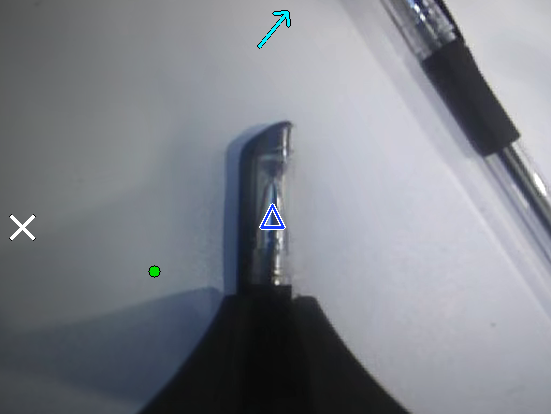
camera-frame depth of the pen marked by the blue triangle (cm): 12.7
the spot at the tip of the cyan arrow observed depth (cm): 13.7
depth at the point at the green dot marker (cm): 12.5
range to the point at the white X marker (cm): 12.1
